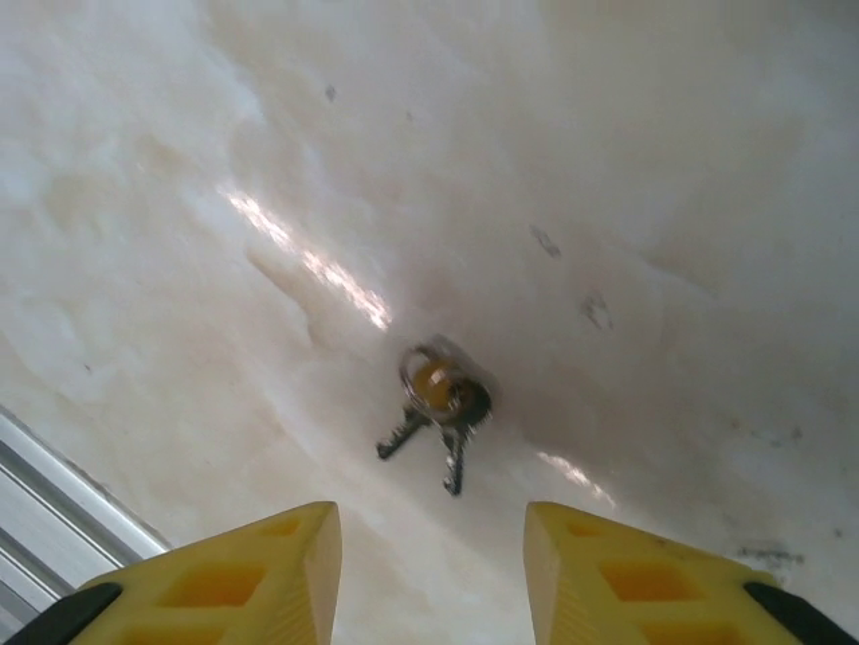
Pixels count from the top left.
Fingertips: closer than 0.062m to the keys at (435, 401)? Yep.
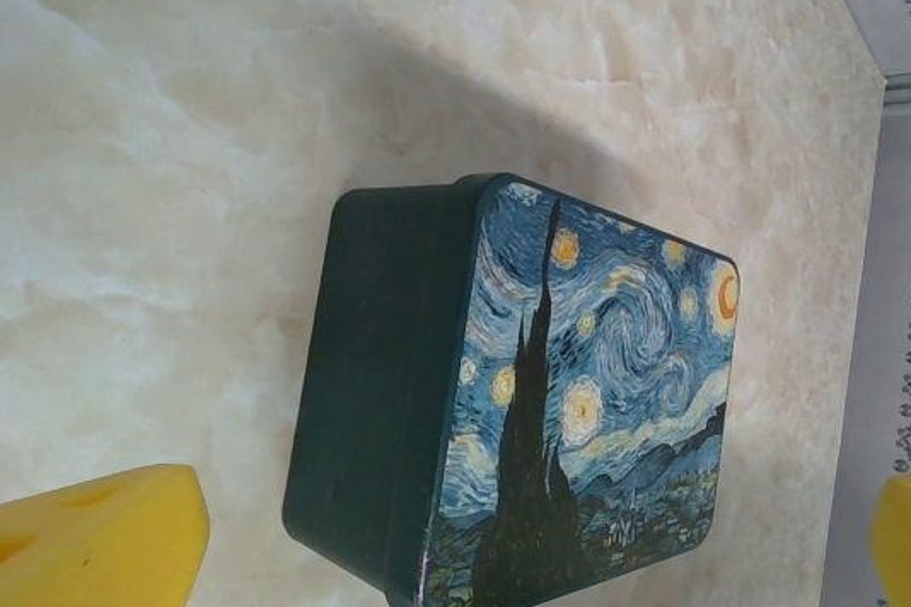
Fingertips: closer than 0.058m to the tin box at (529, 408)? Nope.
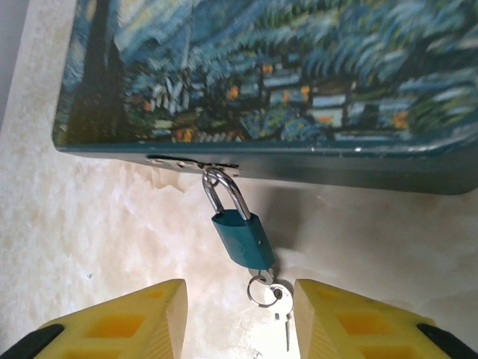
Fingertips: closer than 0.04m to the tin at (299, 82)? Nope.
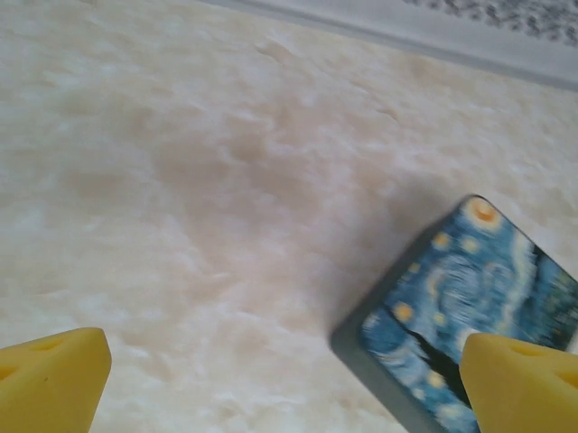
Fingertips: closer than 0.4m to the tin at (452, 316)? Yep.
